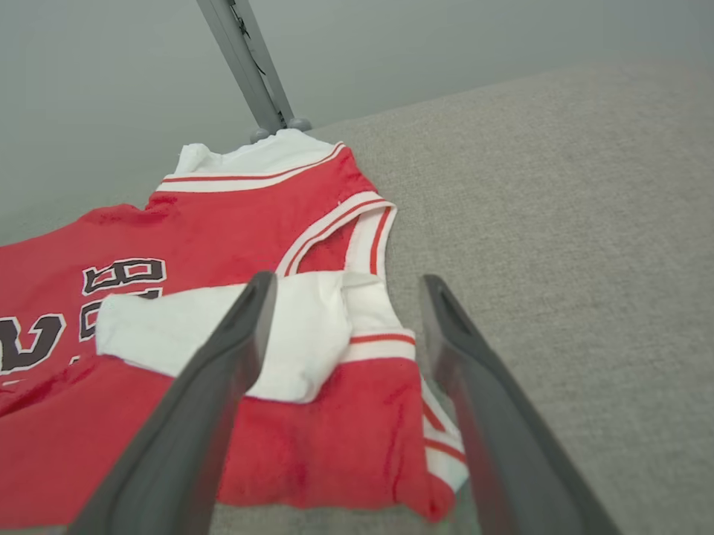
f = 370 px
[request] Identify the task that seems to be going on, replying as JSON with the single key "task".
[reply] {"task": "folding a garment"}
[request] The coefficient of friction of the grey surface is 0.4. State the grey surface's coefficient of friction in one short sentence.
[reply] The grey surface's coefficient of friction is 0.4.
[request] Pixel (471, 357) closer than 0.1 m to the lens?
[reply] Yes
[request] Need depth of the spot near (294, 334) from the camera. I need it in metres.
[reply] 0.155 m
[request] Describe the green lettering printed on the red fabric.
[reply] The lettering is black, not green.
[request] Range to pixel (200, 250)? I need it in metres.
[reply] 0.235 m
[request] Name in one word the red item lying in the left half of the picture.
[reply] Jersey
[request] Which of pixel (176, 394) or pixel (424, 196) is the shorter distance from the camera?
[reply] Pixel (176, 394)
